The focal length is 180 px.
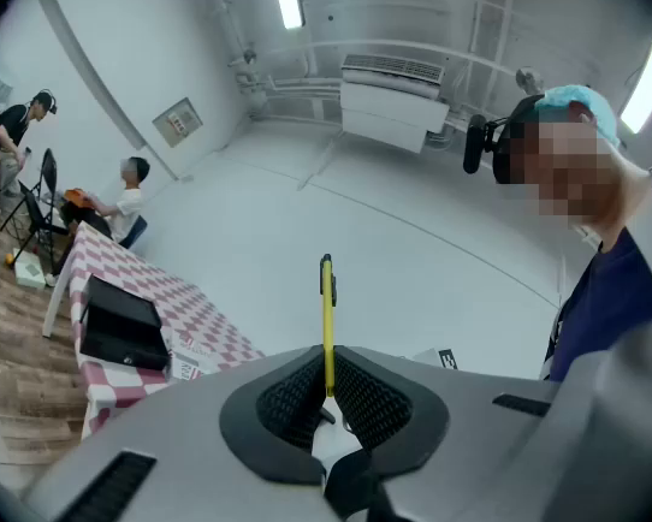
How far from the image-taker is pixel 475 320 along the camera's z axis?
3.153ft

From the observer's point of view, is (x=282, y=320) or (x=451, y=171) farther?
(x=451, y=171)

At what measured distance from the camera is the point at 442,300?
105.5cm

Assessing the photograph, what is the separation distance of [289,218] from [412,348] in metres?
1.323

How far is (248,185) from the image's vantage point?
1.777m

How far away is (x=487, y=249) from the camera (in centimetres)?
112.7

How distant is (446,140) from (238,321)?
2306 mm

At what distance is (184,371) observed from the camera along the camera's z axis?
40.1 cm

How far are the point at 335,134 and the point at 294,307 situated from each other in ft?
6.269

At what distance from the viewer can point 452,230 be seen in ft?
4.060

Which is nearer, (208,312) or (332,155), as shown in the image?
(208,312)

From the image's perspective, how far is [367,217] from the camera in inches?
54.86

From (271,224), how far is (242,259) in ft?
1.247

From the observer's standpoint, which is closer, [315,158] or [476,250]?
[476,250]

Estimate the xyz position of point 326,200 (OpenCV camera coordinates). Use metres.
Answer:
(0.005, -0.528, 1.525)

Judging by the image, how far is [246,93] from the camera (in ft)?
6.541

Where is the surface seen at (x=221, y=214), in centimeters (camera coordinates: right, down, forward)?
(-105.1, -46.2, 165.9)

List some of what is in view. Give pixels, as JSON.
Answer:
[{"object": "thin yellow pen", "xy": [326, 320]}]
